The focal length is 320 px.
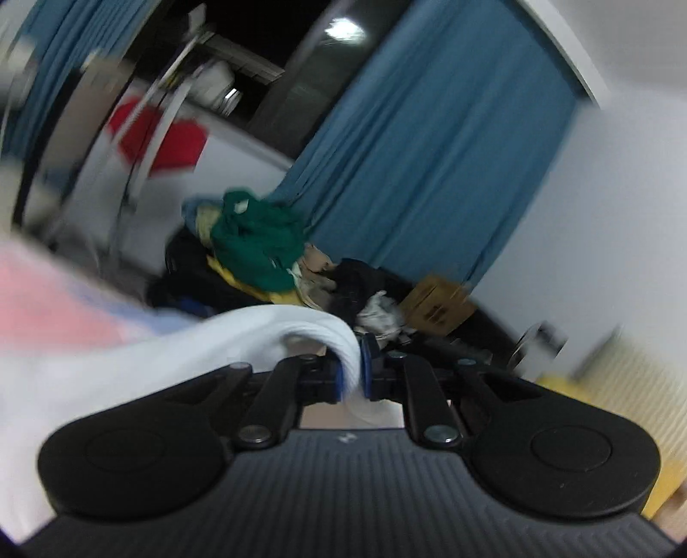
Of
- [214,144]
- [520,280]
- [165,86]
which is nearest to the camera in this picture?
[165,86]

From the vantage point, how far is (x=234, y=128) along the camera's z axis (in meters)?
1.333

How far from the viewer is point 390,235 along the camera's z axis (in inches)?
65.87

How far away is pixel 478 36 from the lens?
133.2 centimetres

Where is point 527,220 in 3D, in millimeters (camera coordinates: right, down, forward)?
(1089, -300, 1768)

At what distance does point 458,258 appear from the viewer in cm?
180.3

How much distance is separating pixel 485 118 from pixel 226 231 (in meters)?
1.444

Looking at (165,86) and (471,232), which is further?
(471,232)

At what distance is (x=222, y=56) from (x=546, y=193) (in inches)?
83.52

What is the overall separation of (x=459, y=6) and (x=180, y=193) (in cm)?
178.0

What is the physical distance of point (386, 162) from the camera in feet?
5.013

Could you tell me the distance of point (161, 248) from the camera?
4.590 ft

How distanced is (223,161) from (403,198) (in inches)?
36.44

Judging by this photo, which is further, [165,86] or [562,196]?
[562,196]

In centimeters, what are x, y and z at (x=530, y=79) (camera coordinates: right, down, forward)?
(108.1, -115.0, 147.2)

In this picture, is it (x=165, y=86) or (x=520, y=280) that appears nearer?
(x=165, y=86)

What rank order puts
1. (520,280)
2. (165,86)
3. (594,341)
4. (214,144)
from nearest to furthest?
(165,86)
(594,341)
(214,144)
(520,280)

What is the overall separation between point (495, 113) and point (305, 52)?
109.2 cm

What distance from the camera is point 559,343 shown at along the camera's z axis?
124.7cm

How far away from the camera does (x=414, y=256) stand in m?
1.731

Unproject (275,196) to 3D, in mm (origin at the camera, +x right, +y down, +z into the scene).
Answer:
(-358, -347, 1476)

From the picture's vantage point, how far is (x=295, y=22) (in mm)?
1373

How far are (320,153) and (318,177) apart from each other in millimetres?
120
